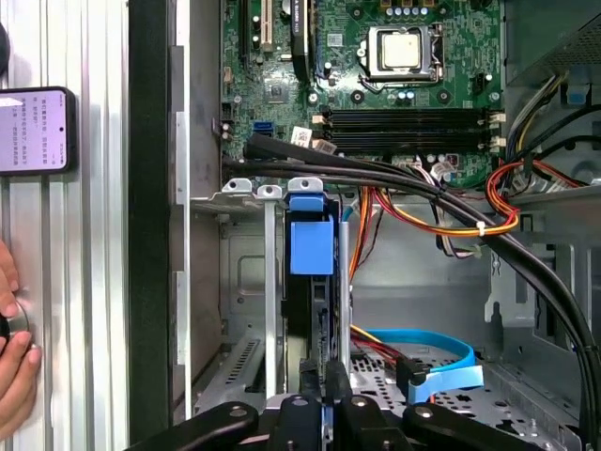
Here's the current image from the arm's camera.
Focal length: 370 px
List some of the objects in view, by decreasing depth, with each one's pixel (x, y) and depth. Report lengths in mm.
black smartphone: [38, 127]; 336 mm
green motherboard: [260, 83]; 324 mm
black cable bundle: [572, 141]; 322 mm
black cable bundle: [546, 134]; 300 mm
red and yellow wire: [496, 200]; 282 mm
red and yellow wire: [366, 199]; 266 mm
red and yellow wire: [382, 196]; 264 mm
black cable bundle: [333, 169]; 252 mm

